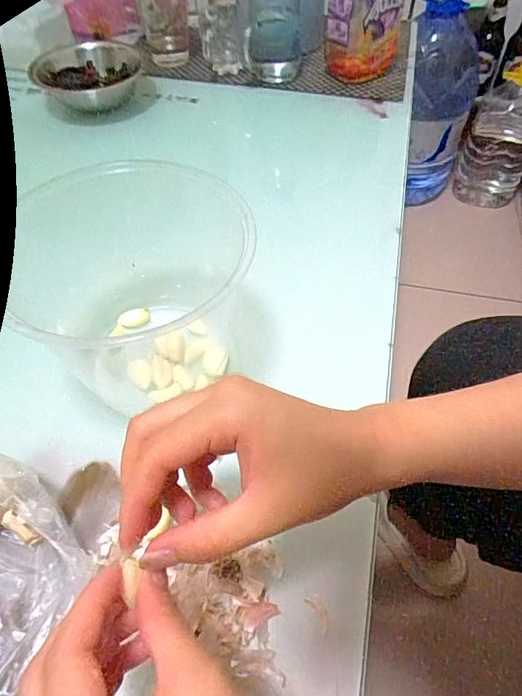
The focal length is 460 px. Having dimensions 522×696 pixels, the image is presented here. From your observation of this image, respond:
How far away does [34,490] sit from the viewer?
293 mm

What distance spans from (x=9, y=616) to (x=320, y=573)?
188 millimetres

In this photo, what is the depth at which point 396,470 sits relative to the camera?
0.723 ft

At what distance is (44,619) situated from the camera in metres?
0.271

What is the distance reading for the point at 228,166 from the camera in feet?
2.526

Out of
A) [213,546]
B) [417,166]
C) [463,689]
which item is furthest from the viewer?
[417,166]

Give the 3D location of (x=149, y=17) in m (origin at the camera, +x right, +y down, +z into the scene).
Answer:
(-0.168, -0.495, 0.693)

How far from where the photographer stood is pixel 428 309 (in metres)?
1.062

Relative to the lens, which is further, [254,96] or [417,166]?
[417,166]

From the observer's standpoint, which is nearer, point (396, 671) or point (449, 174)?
point (396, 671)

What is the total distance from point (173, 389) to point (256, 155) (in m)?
0.542

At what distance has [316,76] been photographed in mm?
686

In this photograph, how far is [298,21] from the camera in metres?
0.670

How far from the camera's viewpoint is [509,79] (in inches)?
42.65

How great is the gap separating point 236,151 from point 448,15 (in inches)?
24.24

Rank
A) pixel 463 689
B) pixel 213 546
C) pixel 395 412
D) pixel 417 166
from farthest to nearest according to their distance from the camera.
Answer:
1. pixel 417 166
2. pixel 463 689
3. pixel 395 412
4. pixel 213 546

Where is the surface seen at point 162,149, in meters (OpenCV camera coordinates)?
(-0.153, -0.308, 0.718)

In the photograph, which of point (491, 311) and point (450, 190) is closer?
point (491, 311)

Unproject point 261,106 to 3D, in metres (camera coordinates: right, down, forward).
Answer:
(0.001, -0.361, 0.690)

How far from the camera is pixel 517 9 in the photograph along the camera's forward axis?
44.26 inches

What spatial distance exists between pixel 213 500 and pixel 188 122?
2.035 ft

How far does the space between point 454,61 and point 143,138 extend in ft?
2.672

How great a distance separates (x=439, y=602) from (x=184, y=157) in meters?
0.775
